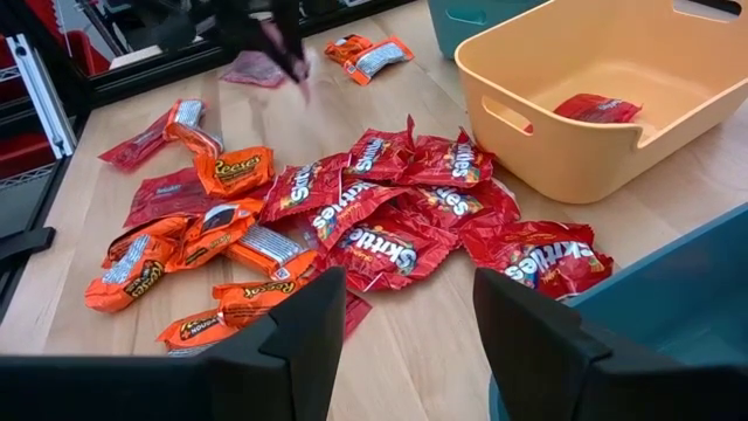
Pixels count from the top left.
Query: check: width of the orange candy packet seen at (231, 173) < 8 centimeters?
Result: yes
